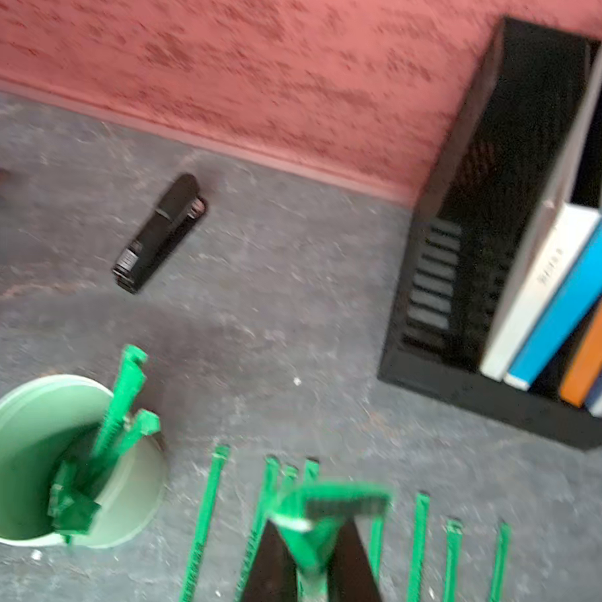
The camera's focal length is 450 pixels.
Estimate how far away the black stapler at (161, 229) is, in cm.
52.6
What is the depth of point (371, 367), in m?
0.532
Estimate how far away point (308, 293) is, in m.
0.568
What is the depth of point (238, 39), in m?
0.540
